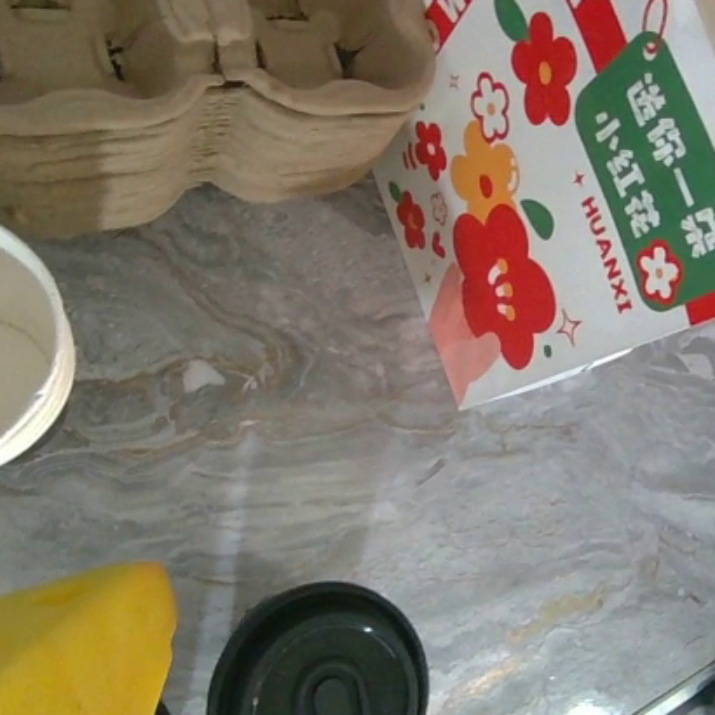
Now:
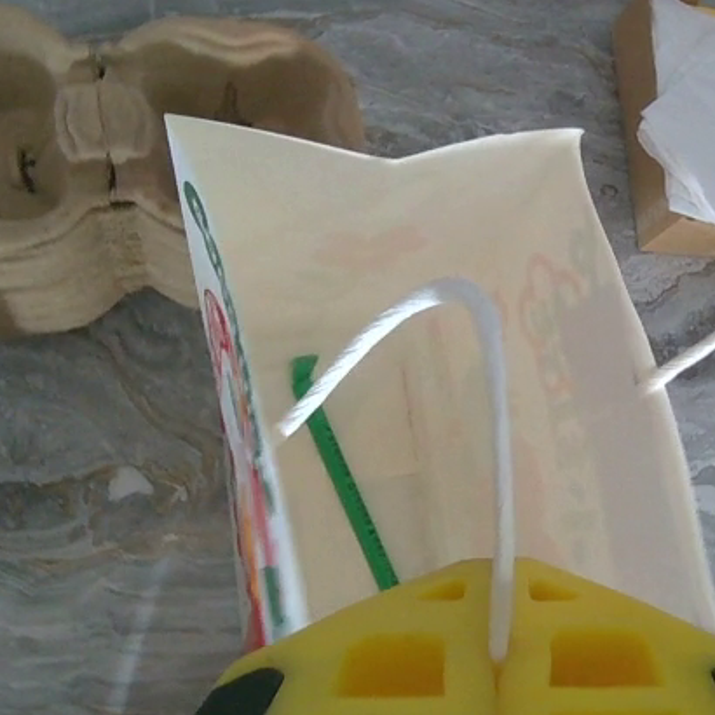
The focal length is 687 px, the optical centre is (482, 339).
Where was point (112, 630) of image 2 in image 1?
[206, 509]
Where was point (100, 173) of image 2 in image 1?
[206, 55]
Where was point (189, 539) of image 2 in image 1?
[264, 423]
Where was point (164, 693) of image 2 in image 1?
[263, 561]
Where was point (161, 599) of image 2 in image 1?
[247, 478]
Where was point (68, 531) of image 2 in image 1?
[151, 422]
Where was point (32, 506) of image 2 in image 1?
[113, 401]
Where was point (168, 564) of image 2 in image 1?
[248, 447]
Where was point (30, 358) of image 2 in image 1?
[86, 260]
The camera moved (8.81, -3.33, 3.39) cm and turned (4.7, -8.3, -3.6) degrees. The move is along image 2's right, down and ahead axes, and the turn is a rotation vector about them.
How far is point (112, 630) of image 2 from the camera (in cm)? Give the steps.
Match in image 1: (206, 509)
Lens distortion: small
Corrected for the turn = (206, 509) rotated by (-4.7, 8.3, 3.6) degrees = (300, 546)
Parallax in x = 300 - 112 = 188 px
Pixels from centre = 300 - 482 = -182 px
Depth = (focal length × move right - pixels from centre × move ahead) / parallax = (687 × 8.81 - (-182) × 3.39) / 188 = (6052.47 - (-616.98)) / 188 = 6669.45 / 188 = 35.5 cm
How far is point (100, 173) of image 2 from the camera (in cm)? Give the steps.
Match in image 1: (206, 55)
Lens distortion: small
Corrected for the turn = (206, 55) rotated by (-4.7, 8.3, 3.6) degrees = (337, 117)
Parallax in x = 337 - 100 = 237 px
Pixels from centre = 337 - 482 = -145 px
Depth = (focal length × move right - pixels from centre × move ahead) / parallax = (687 × 8.81 - (-145) × 3.39) / 237 = (6052.47 - (-491.55)) / 237 = 6544.02 / 237 = 27.6 cm
